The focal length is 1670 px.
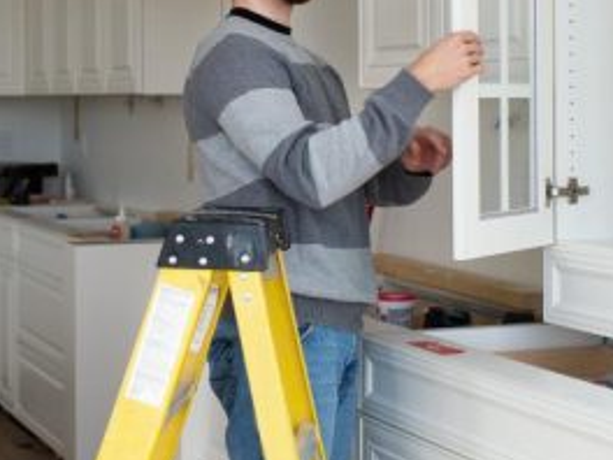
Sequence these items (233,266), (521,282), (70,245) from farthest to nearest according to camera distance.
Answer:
(70,245), (521,282), (233,266)

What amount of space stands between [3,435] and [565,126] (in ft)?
13.6

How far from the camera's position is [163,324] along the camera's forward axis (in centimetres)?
269

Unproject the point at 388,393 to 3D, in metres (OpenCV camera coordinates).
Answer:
(0.16, 0.33, 3.37)

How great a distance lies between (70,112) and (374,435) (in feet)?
17.0

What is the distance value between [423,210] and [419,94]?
1662 mm

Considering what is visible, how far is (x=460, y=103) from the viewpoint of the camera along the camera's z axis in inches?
118

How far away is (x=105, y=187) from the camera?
7689mm

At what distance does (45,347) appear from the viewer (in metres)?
6.38

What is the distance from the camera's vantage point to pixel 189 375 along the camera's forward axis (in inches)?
108

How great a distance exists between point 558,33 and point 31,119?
18.4 ft

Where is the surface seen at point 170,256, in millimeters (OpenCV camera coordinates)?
(-219, 43, 2695)

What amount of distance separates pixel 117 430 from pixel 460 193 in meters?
0.77

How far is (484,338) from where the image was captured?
11.7ft

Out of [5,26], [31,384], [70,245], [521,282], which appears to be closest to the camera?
[521,282]

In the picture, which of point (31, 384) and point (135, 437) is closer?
point (135, 437)

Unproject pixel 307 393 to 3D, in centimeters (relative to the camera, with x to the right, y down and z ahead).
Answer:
(0, 27, 283)

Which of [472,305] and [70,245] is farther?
[70,245]

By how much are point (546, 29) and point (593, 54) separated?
0.48ft

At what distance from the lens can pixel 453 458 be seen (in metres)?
3.10

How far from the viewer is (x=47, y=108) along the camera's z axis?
8597 mm

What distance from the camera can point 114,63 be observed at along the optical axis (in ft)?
21.6

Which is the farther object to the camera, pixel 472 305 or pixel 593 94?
pixel 472 305
